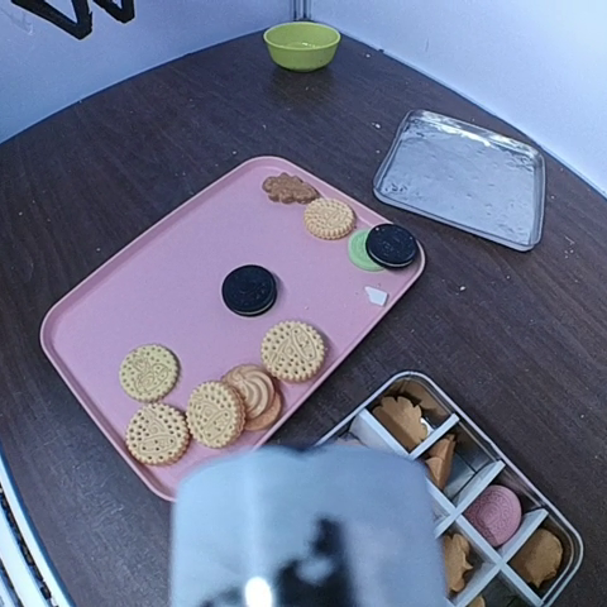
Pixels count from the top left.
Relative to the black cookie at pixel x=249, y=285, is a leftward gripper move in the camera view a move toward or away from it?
toward

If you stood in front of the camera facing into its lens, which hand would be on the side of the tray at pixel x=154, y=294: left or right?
right

